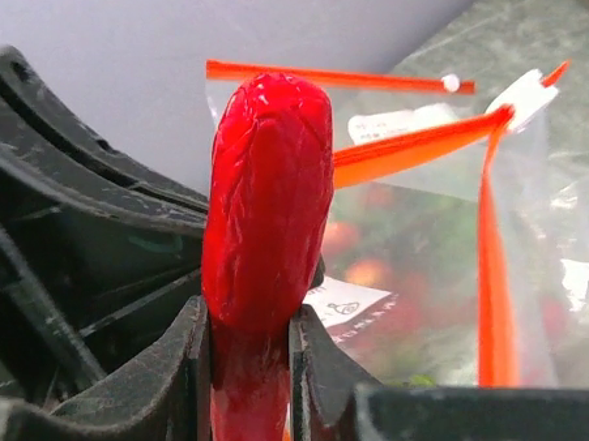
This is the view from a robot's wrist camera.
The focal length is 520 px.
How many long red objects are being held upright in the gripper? There is one.
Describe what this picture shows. A dark gripper holds a glossy red, pepper-like object upright in front of a clear plastic bag with orange strips and blurry red and green items inside.
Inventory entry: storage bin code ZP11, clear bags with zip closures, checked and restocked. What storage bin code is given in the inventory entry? The storage bin code is ZP11.
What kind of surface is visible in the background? A mottled grey surface
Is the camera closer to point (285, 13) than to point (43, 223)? no
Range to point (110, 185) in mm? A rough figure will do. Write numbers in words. one hundred fifty-two millimetres
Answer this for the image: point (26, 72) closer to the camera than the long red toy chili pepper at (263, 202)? no
